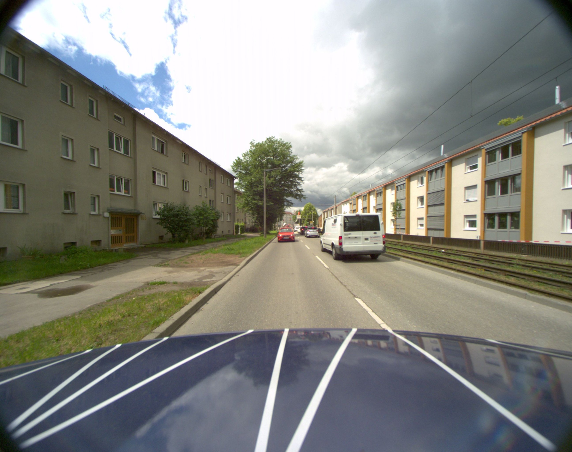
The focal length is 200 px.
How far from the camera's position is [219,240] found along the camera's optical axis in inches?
777

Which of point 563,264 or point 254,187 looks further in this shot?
point 254,187

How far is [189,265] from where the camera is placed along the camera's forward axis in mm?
8455

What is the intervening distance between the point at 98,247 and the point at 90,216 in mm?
1809

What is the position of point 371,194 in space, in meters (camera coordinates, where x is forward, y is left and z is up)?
(40.14, -16.82, 6.77)

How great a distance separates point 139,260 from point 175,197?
30.6ft

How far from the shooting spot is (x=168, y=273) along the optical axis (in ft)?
23.5

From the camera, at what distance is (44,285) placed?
5.93 metres

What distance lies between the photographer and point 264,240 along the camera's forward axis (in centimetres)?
1907

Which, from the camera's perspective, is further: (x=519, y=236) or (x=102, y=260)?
(x=519, y=236)

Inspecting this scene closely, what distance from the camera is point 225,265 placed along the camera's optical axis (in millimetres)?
8580

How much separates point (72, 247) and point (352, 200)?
49497 mm

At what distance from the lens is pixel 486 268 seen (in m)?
8.25

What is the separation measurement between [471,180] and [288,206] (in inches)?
974

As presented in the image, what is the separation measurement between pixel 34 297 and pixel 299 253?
33.6 ft

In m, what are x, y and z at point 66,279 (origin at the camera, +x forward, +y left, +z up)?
(6.59, 7.22, -1.67)

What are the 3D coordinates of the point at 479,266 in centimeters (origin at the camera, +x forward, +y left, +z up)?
(860, -823, -162)

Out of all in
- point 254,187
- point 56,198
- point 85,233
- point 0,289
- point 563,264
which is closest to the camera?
point 0,289

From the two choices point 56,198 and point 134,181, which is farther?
point 134,181

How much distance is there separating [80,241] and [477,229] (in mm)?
28233

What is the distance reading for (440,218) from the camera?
21.3 m

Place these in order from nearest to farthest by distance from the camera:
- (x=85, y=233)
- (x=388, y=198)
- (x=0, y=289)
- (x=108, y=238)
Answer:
(x=0, y=289) → (x=85, y=233) → (x=108, y=238) → (x=388, y=198)

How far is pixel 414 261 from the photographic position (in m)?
9.65
